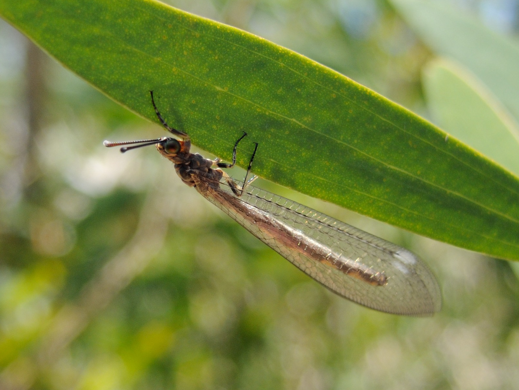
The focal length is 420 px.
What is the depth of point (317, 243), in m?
0.049
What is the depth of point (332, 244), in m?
0.049
